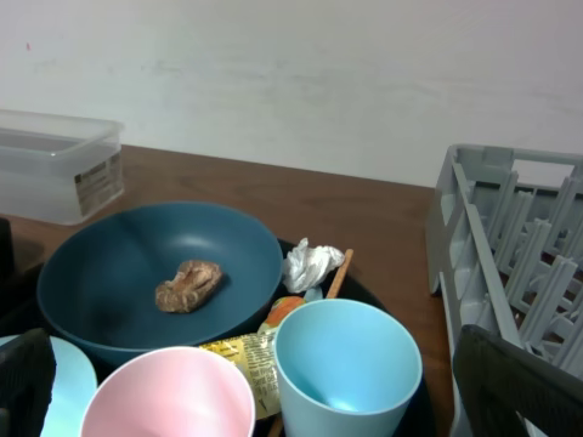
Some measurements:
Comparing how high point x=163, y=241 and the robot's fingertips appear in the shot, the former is higher.
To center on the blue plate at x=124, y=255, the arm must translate left.
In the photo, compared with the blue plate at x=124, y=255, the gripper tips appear lower.
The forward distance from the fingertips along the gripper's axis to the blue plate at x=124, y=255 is 27.3 centimetres.
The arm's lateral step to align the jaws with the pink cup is 4.1 centimetres left.
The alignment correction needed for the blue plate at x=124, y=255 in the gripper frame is 13.3 centimetres left and 13.0 centimetres down.
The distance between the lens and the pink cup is 21.2 centimetres.
